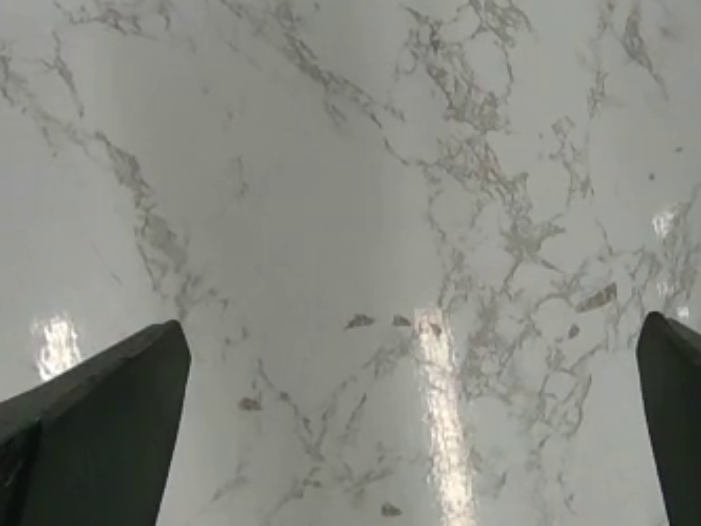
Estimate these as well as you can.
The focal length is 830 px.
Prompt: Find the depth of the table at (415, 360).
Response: Approximately 39.8 cm.

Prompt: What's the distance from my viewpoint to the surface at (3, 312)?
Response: The depth is 35.7 cm.

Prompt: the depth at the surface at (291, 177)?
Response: 38.2 cm, roughly.

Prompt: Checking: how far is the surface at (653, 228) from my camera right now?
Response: Looks like 42.5 cm.

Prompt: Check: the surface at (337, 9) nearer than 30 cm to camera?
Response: no

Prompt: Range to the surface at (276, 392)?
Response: Close to 38.4 cm.

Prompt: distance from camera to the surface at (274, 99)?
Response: About 37.9 cm.

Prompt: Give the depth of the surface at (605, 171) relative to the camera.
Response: 41.8 cm or so.

